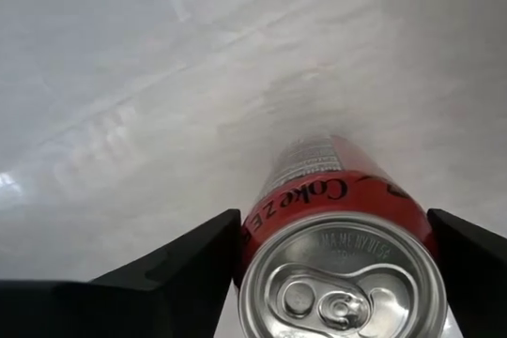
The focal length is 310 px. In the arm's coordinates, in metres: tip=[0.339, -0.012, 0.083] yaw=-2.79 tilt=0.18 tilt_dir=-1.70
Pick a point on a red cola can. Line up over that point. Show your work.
Red cola can: at (338, 278)
Going straight down, the gripper lands at: (319, 225)
Offset right in the picture ≈ -0.001 m
Offset up in the picture ≈ -0.002 m
Picture right, in the arm's axes = (cos(yaw), sin(yaw)) = (cos(-2.79), sin(-2.79)) = (-0.939, -0.344)
Picture up, in the arm's axes = (-sin(yaw), cos(yaw)) = (0.344, -0.939)
Move = offset right × picture right + offset up × picture up = -0.001 × (-0.939, -0.344) + (-0.002) × (0.344, -0.939) = (0.000, 0.002) m
New position = tip + move = (0.339, -0.012) + (0.000, 0.002) = (0.339, -0.010) m
Distance to move = √(0.000² + 0.002²) = 0.002 m
Lined up already (within 0.02 m)? 0.002 < 0.02, so yes
